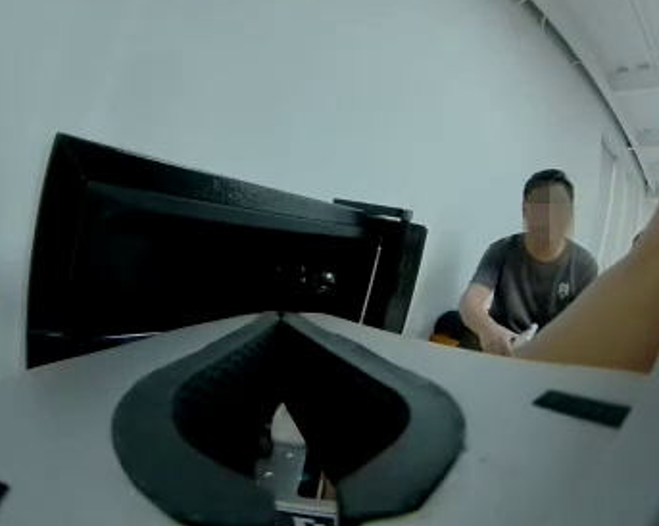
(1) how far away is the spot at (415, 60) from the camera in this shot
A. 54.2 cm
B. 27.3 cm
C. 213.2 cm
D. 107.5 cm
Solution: D. 107.5 cm
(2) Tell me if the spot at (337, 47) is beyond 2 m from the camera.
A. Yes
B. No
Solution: B. No
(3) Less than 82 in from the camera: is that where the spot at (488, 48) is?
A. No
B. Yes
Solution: B. Yes
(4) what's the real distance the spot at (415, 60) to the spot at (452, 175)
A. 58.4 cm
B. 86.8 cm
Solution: A. 58.4 cm
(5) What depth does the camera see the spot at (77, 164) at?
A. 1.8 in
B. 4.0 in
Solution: B. 4.0 in
